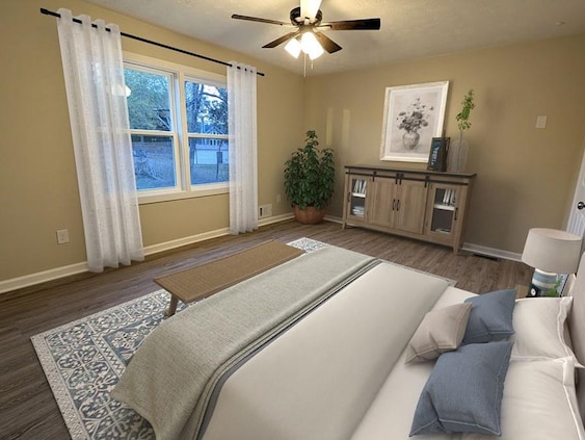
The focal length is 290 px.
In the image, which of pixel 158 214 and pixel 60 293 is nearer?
pixel 60 293

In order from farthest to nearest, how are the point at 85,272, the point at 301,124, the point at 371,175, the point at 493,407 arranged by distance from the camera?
1. the point at 301,124
2. the point at 371,175
3. the point at 85,272
4. the point at 493,407

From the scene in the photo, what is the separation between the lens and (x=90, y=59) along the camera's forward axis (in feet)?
8.50

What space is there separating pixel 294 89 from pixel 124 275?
3.72m

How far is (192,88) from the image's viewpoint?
3.58 m

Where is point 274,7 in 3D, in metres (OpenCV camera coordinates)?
(-0.15, -1.89, 2.49)

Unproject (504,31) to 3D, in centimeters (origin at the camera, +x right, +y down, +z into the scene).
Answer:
(214, -190, 273)

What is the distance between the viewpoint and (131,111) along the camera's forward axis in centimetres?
313

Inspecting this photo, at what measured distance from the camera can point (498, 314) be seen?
3.80ft

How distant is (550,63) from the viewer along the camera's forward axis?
290 centimetres

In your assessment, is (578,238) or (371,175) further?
(371,175)

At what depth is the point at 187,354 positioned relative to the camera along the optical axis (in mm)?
1192

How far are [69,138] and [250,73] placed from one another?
225 cm

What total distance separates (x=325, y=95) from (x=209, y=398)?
15.4 ft

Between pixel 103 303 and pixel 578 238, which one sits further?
pixel 103 303

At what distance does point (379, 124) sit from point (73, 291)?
417 cm

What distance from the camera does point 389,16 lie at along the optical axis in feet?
8.23

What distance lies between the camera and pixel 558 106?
9.61ft

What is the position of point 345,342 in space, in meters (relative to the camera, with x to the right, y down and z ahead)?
(0.22, 0.50, 1.20)

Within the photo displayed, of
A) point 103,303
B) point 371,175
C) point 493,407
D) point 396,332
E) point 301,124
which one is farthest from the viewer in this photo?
point 301,124

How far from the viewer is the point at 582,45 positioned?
271 cm

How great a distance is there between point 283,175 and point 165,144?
6.43 feet

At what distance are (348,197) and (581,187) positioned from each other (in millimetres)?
2625
